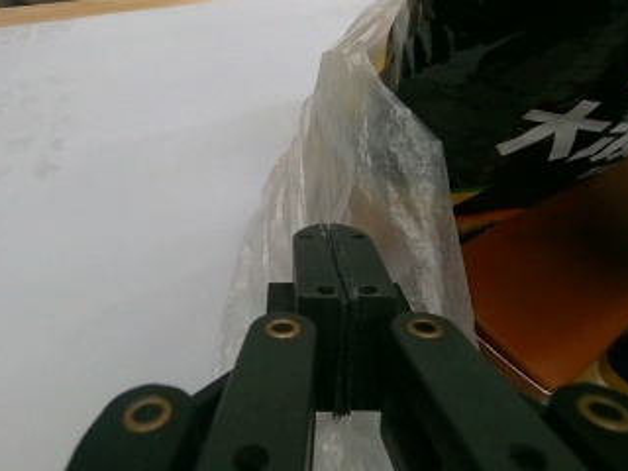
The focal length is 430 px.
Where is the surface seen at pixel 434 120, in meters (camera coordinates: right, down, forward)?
(0.028, -0.027, 0.101)

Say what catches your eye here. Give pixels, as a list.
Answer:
- clear plastic bag [358,185]

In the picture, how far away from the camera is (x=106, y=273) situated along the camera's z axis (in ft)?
0.588

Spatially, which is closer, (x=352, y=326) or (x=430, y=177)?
(x=352, y=326)

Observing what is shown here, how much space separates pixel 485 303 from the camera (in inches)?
5.21

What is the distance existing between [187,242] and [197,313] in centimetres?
3.8

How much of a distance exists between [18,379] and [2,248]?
0.218 feet

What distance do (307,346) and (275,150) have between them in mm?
194

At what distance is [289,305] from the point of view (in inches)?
3.53

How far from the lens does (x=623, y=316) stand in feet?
0.443

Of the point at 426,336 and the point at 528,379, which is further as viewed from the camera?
the point at 528,379

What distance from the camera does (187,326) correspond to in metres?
0.169

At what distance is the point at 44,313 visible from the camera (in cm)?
16.3

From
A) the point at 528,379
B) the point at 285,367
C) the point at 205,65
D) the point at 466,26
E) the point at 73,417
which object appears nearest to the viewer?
the point at 285,367

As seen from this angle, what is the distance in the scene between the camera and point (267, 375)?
0.061 meters

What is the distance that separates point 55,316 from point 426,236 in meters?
0.148

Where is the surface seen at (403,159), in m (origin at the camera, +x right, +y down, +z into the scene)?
(0.021, -0.018, 0.105)

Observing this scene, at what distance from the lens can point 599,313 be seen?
0.442ft
